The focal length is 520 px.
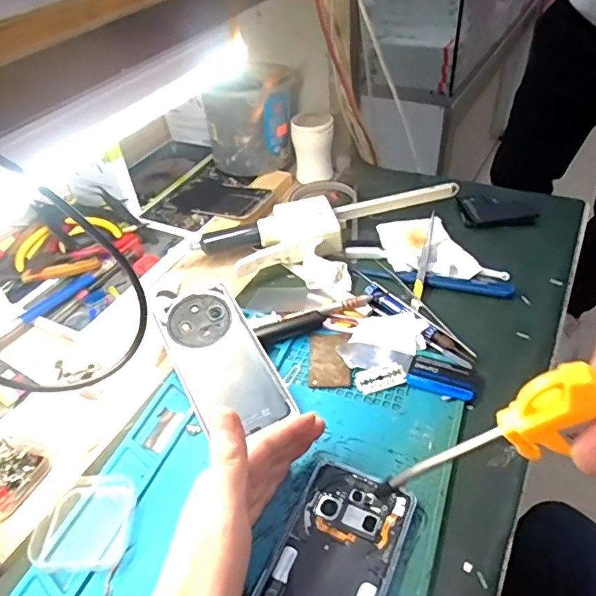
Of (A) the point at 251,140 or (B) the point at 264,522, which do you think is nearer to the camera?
(B) the point at 264,522

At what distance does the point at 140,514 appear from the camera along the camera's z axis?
14.56 inches

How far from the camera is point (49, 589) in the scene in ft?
1.10

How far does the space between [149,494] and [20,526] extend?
0.10 metres

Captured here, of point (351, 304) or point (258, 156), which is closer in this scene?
point (351, 304)

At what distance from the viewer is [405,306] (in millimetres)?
503

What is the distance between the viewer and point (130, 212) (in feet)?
2.11

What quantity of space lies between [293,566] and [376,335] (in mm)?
215

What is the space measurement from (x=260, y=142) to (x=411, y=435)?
0.44m

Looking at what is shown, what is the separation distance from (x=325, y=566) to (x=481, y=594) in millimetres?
97

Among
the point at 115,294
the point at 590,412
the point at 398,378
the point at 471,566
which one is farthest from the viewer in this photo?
the point at 115,294

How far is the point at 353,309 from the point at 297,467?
0.571 ft

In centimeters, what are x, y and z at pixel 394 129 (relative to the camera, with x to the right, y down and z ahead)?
(24.3, -42.2, 130.4)

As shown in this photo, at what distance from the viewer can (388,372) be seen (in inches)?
17.41

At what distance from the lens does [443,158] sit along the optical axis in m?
1.32

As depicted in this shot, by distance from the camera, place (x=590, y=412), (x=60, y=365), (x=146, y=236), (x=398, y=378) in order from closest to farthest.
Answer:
(x=590, y=412) → (x=398, y=378) → (x=60, y=365) → (x=146, y=236)

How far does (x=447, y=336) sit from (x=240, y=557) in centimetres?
27.7

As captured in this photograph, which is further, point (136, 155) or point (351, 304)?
point (136, 155)

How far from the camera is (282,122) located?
67.2cm

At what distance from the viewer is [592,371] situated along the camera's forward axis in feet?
0.77

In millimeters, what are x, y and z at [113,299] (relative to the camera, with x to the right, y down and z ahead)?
(-197, 2, 554)

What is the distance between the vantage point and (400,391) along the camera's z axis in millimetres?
432

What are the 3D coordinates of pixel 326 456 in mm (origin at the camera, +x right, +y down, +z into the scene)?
(22, 121, 393)
